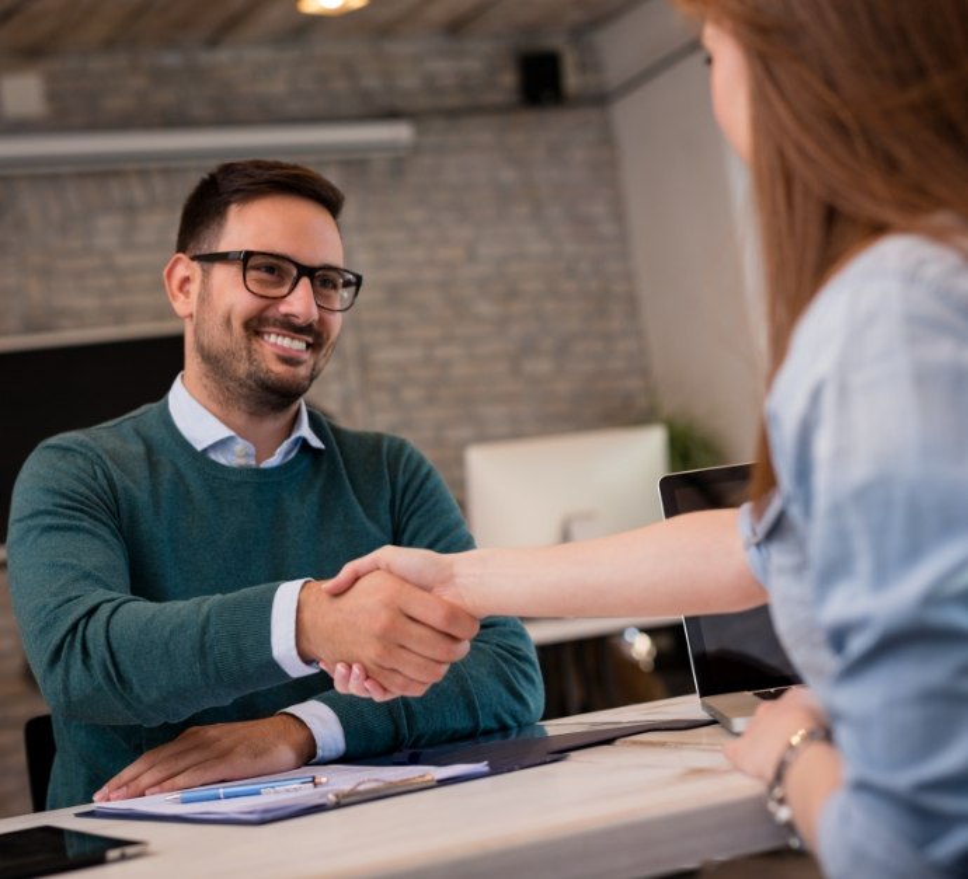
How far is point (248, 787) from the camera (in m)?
1.594
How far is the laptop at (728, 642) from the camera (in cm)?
193.6
